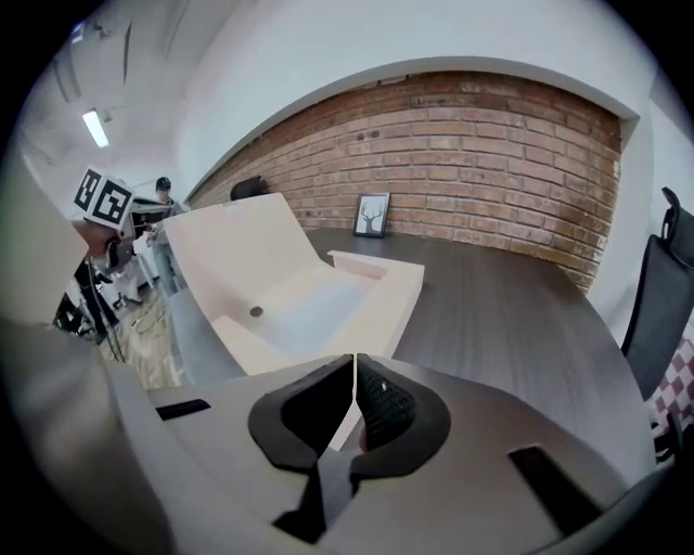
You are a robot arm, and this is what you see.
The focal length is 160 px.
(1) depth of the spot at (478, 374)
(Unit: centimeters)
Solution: 16.1 cm
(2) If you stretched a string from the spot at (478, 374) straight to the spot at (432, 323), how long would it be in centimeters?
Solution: 10.7 cm
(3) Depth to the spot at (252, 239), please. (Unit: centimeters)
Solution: 34.8 cm
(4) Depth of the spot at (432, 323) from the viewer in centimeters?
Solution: 25.2 cm
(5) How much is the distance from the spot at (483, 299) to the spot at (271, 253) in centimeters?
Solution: 49.2 cm
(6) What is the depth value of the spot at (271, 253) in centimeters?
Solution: 37.8 cm
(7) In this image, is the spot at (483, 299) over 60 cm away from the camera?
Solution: No
